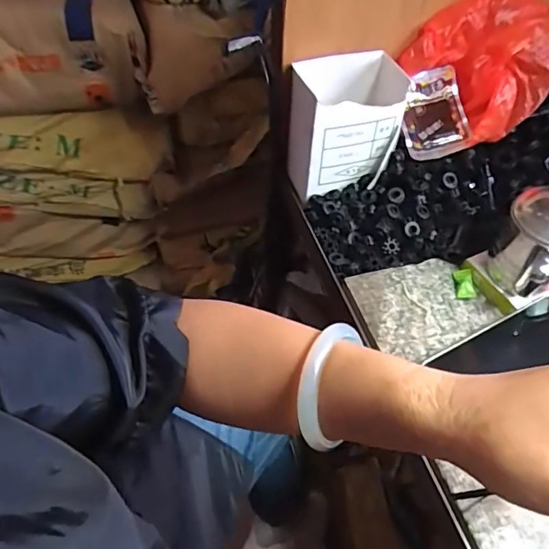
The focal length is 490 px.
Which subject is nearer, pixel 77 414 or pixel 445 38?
pixel 77 414

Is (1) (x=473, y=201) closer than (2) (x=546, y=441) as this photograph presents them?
No

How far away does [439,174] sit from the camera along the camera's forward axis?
0.587 meters

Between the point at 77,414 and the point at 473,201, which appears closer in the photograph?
the point at 77,414

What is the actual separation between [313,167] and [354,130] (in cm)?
6.4

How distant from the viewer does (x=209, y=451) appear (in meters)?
0.504

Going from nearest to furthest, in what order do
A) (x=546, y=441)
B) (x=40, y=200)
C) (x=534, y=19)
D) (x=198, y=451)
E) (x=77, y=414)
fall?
1. (x=546, y=441)
2. (x=77, y=414)
3. (x=198, y=451)
4. (x=534, y=19)
5. (x=40, y=200)

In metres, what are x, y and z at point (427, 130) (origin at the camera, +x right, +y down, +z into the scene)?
(0.186, -0.175, 0.593)

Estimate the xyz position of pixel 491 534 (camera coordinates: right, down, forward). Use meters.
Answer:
(0.165, 0.197, 0.370)

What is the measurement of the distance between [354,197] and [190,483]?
374 millimetres

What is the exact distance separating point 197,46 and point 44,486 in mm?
941

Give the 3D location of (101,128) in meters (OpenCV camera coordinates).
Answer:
(-0.364, -0.308, 1.027)

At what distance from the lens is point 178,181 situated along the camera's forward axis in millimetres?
1082

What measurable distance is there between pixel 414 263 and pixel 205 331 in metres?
0.332

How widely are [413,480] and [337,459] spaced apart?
0.200 m

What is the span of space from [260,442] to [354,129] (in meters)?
0.373

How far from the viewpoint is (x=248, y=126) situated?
112.7 centimetres

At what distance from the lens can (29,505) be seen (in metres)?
0.225

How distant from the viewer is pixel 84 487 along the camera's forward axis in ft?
0.874

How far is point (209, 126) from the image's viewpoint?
3.603 ft

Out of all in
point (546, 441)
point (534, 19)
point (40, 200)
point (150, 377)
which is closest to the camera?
point (546, 441)

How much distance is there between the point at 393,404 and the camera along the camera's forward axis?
0.220 meters

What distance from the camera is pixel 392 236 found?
565 mm
